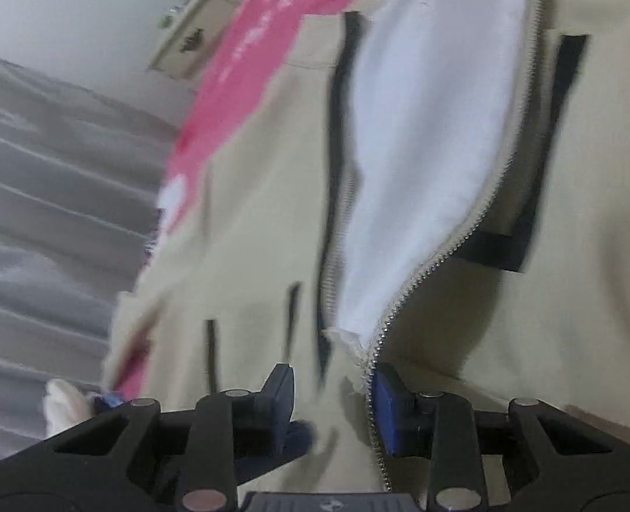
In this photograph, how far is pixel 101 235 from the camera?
4.538 feet

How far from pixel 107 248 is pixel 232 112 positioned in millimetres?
1042

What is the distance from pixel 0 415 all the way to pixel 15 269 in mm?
494

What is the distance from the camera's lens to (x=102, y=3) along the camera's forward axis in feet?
4.25

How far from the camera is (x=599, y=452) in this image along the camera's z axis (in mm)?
61

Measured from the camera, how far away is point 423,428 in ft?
0.28

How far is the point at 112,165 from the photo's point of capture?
55.13 inches

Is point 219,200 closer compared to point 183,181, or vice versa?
point 219,200

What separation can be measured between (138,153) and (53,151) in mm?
327

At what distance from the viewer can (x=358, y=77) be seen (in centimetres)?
32.5

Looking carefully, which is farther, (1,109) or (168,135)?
(168,135)

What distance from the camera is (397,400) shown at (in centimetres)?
9.6

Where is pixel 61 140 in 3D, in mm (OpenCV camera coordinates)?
(-893, -405, 1296)

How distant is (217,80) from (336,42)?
391 mm

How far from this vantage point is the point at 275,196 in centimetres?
35.4

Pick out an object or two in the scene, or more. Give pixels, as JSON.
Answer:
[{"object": "zipper teeth", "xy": [452, 250]}]

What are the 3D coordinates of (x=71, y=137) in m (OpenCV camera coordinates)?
(-0.866, -0.419, 1.320)

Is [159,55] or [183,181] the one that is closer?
[183,181]
